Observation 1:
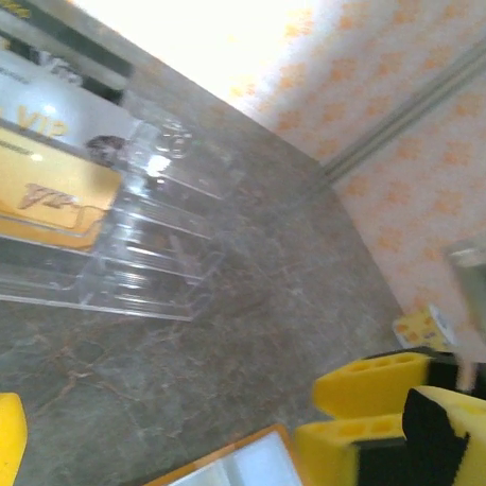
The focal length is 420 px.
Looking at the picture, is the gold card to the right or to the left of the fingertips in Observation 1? Left.
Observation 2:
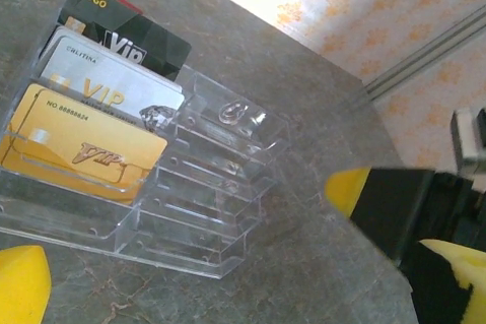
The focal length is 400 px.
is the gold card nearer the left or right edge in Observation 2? Left.
